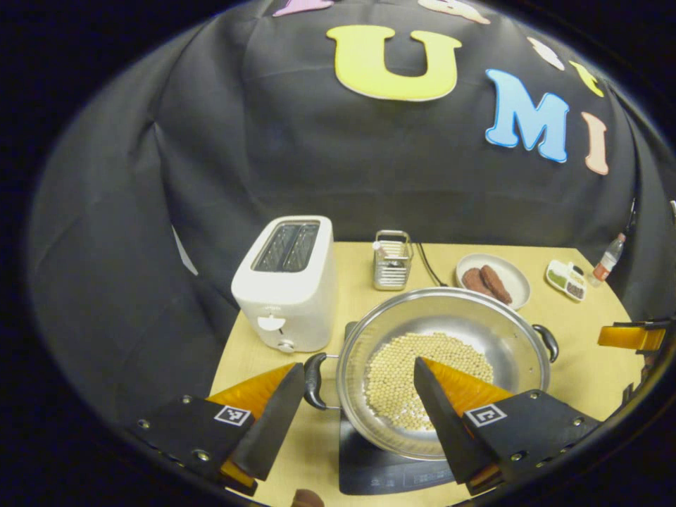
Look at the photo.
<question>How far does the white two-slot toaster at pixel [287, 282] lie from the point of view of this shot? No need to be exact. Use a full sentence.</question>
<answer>The distance from the camera to the white two-slot toaster at pixel [287, 282] comes out to 0.22 meters.</answer>
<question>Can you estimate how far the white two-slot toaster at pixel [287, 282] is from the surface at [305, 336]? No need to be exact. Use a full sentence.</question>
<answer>The real-world distance between the surface at [305, 336] and the white two-slot toaster at pixel [287, 282] is approximately 0.09 meters.</answer>
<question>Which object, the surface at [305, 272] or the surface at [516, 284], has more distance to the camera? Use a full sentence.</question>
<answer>Measured from the camera, the farther of the surface at [305, 272] and the surface at [516, 284] is the surface at [516, 284].</answer>
